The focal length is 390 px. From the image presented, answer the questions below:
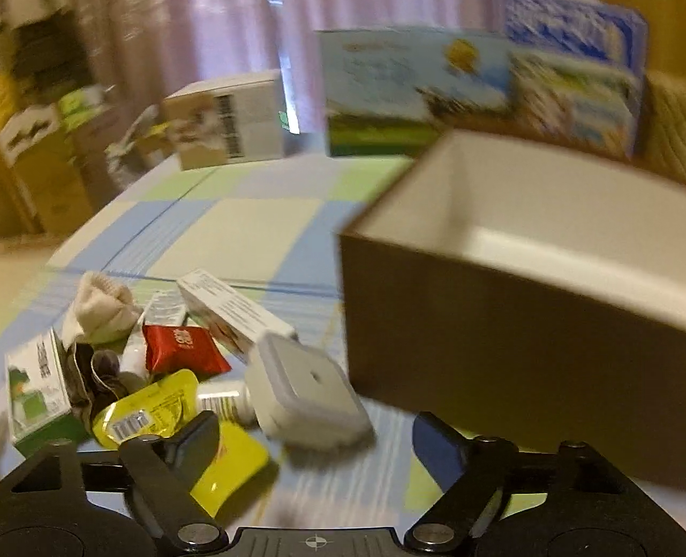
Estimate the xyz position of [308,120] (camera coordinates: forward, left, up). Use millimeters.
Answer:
(1521, 128, 636)

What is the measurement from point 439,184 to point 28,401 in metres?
0.372

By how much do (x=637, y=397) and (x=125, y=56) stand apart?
2.009m

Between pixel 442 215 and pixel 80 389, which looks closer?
pixel 80 389

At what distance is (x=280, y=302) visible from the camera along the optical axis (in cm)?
33.5

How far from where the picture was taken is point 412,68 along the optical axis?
50.1cm

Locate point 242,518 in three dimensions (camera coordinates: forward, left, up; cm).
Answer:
(18.3, 5.3, -12.8)

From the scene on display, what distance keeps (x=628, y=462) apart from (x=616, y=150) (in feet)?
1.561

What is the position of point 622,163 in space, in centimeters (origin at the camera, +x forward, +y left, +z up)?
(28.8, -25.2, 11.1)

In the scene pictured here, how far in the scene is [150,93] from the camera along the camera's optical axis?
4.970 ft

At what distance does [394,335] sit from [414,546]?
0.152 m

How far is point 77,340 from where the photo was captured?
27.9cm

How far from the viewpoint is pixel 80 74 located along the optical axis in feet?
4.756

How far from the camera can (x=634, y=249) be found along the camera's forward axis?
32.0cm

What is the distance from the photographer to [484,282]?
15.9 cm

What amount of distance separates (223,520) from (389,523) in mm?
90

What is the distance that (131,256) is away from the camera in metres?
0.420

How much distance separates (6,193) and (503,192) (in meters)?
1.545

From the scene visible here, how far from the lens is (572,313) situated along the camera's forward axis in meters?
0.144

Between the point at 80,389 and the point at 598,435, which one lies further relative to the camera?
the point at 80,389

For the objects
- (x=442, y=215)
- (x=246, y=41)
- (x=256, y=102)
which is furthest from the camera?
(x=246, y=41)

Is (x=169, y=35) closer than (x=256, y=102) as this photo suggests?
No

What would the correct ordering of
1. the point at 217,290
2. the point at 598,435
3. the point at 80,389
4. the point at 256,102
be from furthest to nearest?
1. the point at 256,102
2. the point at 217,290
3. the point at 80,389
4. the point at 598,435
